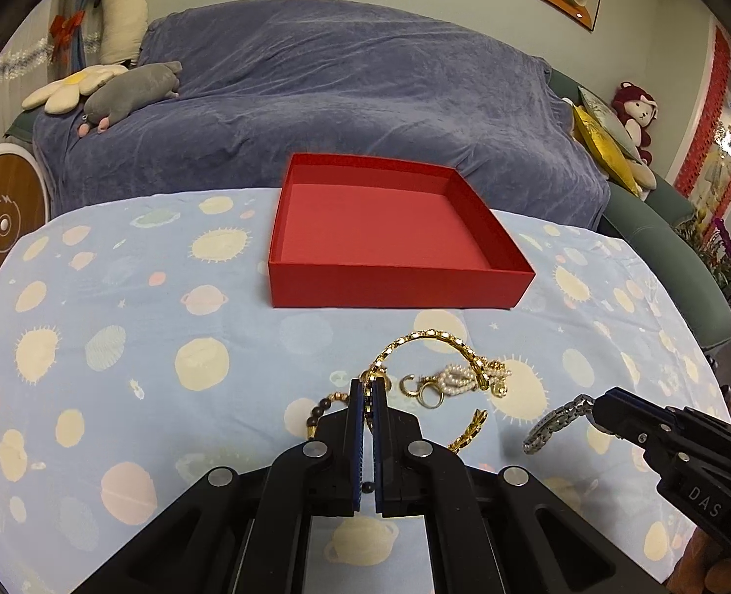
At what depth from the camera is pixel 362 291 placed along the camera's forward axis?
25.0 centimetres

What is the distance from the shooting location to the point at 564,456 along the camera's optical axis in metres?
0.184

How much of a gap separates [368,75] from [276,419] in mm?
1211

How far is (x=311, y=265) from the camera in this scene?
222 millimetres

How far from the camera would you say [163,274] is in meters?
0.255

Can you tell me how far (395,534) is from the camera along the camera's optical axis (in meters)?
0.140

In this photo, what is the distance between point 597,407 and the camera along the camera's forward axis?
126 millimetres

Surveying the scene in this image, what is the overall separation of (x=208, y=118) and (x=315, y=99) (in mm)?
351

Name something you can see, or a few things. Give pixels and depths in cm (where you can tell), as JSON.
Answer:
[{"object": "gold chain bracelet", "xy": [432, 340]}, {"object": "pearl bracelet", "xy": [460, 380]}, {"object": "red open box", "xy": [388, 239], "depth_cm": 34.4}, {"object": "blue-grey cover", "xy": [343, 107], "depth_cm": 80.0}]

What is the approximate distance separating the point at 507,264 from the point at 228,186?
0.778 meters

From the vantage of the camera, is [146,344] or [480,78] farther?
[480,78]

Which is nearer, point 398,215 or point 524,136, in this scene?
point 398,215

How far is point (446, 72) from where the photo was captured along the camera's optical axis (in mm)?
1009

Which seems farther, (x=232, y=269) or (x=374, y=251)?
(x=374, y=251)

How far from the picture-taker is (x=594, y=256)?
0.437 metres

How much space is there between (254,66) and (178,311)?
3.814 ft

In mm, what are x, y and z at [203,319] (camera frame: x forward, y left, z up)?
(228, 135, -17)

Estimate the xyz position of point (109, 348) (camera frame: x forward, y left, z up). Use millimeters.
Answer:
(189, 218, -39)
